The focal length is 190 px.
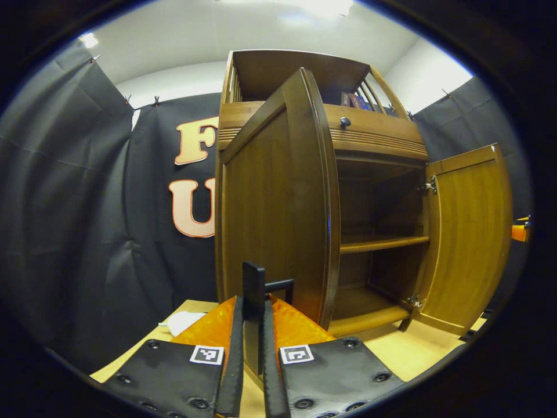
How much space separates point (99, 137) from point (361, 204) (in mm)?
1264

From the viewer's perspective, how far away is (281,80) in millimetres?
655

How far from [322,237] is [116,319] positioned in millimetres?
997

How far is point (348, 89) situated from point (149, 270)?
1.446m

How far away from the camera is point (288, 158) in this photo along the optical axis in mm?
165

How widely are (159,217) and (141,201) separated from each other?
14.8cm

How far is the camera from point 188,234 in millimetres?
781

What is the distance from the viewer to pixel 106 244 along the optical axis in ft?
1.809

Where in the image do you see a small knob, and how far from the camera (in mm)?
(345, 122), 354 mm

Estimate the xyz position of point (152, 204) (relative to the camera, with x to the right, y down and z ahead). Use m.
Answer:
(-0.657, -0.033, 0.811)

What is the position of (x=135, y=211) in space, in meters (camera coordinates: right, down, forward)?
(-0.720, 0.012, 0.739)

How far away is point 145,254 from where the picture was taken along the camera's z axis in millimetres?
744

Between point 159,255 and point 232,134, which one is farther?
point 159,255

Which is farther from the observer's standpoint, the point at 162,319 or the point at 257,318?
the point at 162,319

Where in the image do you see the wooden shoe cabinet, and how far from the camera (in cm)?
[376, 139], 38.2 cm

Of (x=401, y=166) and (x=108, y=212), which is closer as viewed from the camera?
(x=401, y=166)

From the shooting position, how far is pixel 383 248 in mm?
374

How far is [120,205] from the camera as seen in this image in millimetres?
670

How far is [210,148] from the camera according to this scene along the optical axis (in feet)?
2.667
